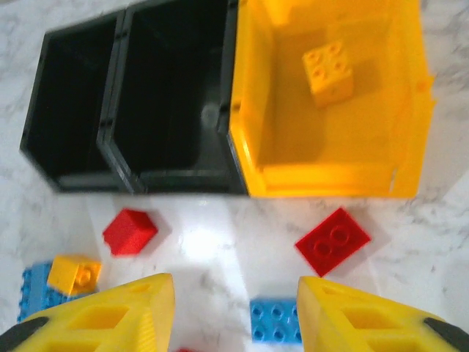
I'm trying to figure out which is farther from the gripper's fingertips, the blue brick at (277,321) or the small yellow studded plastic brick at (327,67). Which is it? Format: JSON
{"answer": "small yellow studded plastic brick"}
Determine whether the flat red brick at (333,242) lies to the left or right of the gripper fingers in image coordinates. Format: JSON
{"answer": "right"}
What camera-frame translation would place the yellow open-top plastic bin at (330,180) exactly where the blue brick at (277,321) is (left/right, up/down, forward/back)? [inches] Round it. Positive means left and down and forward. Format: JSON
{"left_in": 1, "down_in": 4, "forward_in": 0}
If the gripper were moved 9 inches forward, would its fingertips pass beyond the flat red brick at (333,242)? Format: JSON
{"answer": true}
